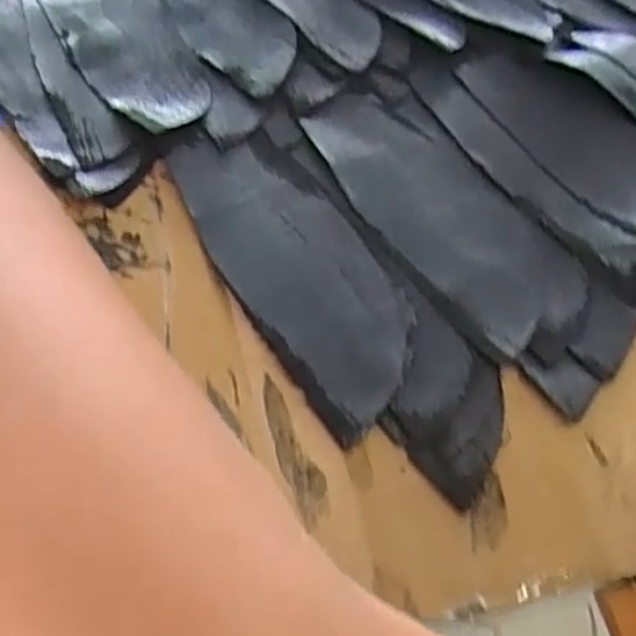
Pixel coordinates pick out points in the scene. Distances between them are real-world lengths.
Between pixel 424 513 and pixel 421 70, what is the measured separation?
0.197 metres

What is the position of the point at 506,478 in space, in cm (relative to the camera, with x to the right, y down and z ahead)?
(5.1, 4.4, 21.7)

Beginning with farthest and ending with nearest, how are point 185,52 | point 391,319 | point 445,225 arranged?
point 185,52 → point 445,225 → point 391,319

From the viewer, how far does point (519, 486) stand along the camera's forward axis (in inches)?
8.54

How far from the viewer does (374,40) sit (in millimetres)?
335

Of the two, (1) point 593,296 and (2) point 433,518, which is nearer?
(2) point 433,518

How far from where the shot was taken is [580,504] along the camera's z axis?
0.217 m

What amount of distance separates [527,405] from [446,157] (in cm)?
10.7

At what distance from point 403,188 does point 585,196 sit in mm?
70

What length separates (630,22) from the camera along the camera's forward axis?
0.365m

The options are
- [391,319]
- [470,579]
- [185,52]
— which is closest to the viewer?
[470,579]

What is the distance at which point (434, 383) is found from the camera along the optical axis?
0.757ft

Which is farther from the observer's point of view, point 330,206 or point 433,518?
point 330,206

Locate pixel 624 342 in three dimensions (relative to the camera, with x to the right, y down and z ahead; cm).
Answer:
(9.7, 0.7, 25.0)

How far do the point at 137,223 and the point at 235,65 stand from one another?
9.1 cm

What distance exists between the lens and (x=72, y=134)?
0.911ft

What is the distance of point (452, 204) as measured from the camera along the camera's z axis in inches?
10.90

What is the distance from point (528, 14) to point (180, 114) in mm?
177

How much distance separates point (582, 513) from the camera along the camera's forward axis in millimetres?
216

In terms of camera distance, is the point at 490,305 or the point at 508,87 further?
the point at 508,87

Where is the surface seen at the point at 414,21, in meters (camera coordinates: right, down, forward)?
(0.044, -0.134, 0.339)

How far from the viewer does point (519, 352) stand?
240 millimetres

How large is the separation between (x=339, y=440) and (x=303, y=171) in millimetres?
109
